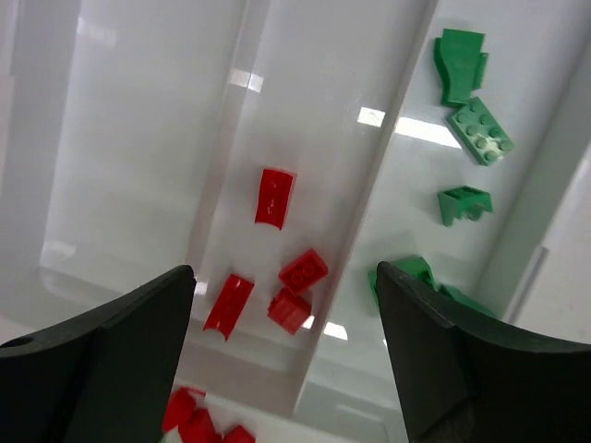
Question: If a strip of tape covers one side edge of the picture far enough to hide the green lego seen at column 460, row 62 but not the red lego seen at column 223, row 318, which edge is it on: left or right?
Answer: right

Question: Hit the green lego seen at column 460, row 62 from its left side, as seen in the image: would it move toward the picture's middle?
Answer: no

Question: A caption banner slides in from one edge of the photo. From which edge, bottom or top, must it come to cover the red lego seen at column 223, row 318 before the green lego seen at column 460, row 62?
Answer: bottom

